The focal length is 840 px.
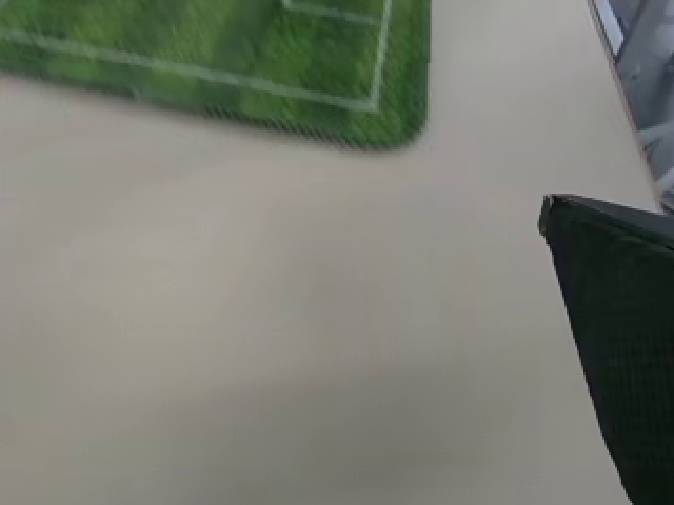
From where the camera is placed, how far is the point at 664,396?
0.276ft

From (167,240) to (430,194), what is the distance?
2.31 inches

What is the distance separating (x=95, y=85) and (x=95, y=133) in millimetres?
17

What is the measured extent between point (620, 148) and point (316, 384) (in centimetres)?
11.0

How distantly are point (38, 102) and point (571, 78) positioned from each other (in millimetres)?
140

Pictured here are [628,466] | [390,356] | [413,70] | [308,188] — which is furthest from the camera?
[413,70]

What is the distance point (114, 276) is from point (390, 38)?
0.116 metres

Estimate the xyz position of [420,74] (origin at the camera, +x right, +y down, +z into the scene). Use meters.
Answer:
(0.021, -0.046, 0.216)

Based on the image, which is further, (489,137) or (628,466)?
(489,137)

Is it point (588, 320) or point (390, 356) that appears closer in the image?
point (588, 320)

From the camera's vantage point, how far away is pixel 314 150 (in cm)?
18.7

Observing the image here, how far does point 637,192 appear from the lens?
196 millimetres

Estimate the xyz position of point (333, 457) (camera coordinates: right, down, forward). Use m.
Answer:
(-0.001, 0.031, 0.131)

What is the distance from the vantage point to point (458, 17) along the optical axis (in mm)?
246

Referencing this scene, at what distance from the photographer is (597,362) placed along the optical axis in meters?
0.098

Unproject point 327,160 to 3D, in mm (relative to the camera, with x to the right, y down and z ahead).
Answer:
(-2, -20, 185)

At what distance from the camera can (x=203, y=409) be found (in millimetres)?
132

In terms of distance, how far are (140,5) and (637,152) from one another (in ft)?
0.433

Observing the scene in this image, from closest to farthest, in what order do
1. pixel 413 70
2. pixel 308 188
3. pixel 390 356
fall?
pixel 390 356 → pixel 308 188 → pixel 413 70

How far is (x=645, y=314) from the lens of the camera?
8.6 cm

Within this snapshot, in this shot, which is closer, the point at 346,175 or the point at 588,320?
the point at 588,320

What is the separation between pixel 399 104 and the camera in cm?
20.4

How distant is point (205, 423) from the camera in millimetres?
130
